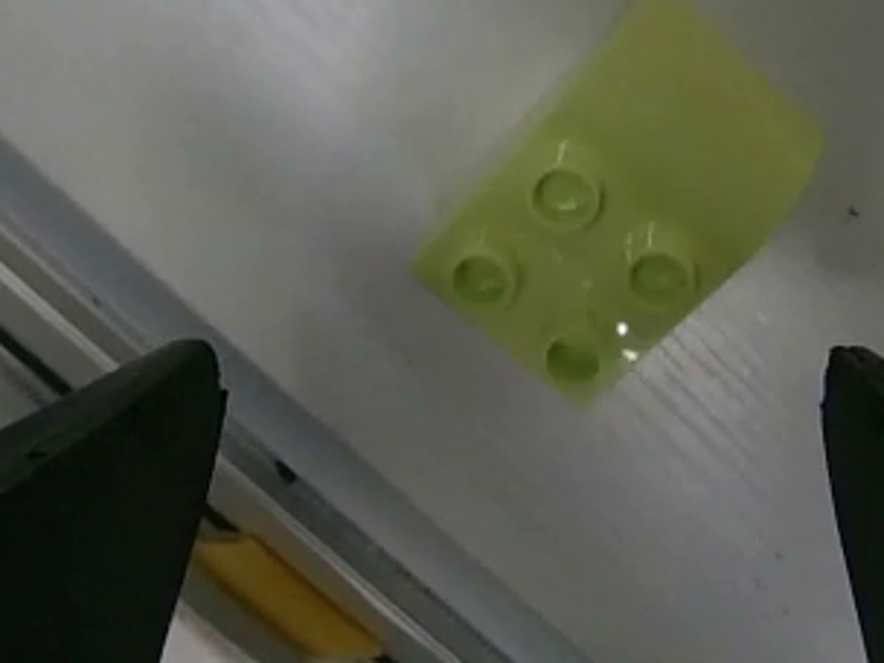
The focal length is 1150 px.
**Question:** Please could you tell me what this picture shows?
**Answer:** It shows a close view of a studded, yellowish-green toy brick on a light grey surface between two dark gripper fingers.

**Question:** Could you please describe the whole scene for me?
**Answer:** A lime-green plastic brick with four round studs visible lies on a pale grey surface, with dark gripper fingers at the left and right edges. Greyish strips run diagonally across the lower left, where a yellow-orange object is partly visible.

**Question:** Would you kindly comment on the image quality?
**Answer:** The image is rather soft and blurry, with a few bright reflections.

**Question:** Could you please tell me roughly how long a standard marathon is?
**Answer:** About 42.2 kilometres.

**Question:** Hey, how wide's the small lime-green studded plastic brick at column 623, row 190?
**Answer:** I'd say 1.2 in.

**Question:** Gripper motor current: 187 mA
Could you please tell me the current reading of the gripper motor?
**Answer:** The gripper motor current is 187 mA.

**Question:** The small lime-green studded plastic brick at column 623, row 190 — how long is it?
**Answer:** 1.9 in, roughly.

